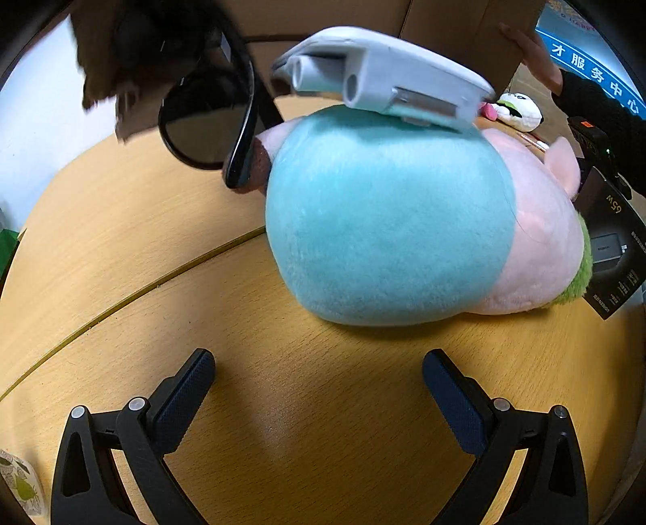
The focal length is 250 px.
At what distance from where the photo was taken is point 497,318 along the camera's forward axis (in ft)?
0.43

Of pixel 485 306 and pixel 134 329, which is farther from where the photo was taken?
pixel 134 329

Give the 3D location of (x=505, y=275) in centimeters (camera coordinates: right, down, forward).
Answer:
(8.0, -0.1, 8.5)

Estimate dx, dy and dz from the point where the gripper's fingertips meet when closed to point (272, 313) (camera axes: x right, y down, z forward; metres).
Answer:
(-0.026, -0.015, 0.007)

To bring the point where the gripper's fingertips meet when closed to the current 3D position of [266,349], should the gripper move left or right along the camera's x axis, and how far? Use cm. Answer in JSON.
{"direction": "left", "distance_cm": 2.8}

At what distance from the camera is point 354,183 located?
2.85 inches

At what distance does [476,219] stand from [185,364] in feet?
0.42

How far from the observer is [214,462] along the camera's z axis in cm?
8.8

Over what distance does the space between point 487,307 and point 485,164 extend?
7.2 centimetres

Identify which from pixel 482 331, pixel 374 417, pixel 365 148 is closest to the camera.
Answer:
pixel 365 148

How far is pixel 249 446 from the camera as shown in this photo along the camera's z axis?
0.10m

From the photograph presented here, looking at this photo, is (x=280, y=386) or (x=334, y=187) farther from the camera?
(x=280, y=386)

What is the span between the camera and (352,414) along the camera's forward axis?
0.11 m

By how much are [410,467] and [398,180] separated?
124mm

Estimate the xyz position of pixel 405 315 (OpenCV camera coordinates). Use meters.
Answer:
(0.035, 0.015, 0.096)

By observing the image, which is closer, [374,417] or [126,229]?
[374,417]

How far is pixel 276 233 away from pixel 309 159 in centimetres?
3.0

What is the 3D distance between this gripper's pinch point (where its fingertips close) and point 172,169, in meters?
0.27

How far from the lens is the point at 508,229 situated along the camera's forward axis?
73mm

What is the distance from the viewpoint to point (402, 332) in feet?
0.43

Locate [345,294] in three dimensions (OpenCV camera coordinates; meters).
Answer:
(0.010, 0.006, 0.092)

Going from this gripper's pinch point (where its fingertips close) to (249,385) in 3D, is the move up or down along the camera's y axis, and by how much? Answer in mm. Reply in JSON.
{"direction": "down", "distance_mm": 20}

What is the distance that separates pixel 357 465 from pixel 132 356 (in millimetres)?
142

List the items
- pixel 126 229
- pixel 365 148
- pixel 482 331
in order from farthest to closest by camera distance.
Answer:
pixel 126 229 > pixel 482 331 > pixel 365 148

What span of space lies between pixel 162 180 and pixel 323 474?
30.7cm

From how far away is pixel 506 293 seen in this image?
9.4 cm

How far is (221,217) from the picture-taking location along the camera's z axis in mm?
184
